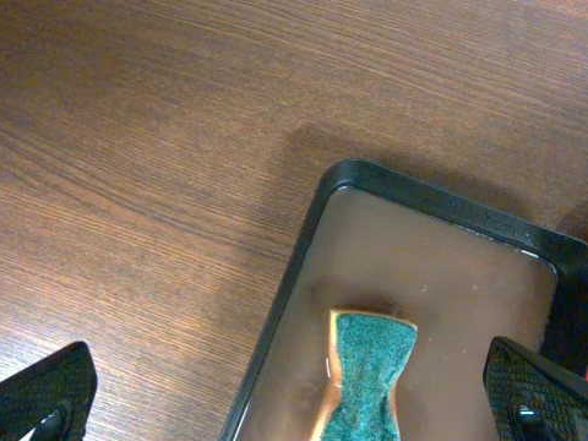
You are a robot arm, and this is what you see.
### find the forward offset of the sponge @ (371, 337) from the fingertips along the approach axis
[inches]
4.6

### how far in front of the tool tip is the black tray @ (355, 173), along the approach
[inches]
7.4

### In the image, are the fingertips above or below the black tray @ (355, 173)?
below

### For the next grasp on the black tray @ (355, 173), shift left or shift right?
right

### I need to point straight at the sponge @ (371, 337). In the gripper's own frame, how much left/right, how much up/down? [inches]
right by 1.9 / down by 3.9

